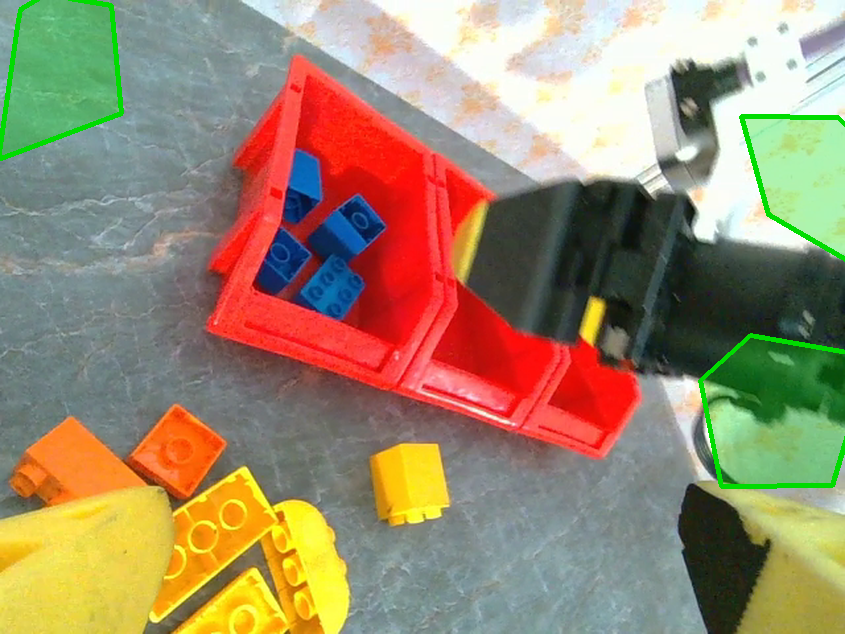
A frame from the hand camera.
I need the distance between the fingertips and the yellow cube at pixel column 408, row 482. ~21.5 cm.
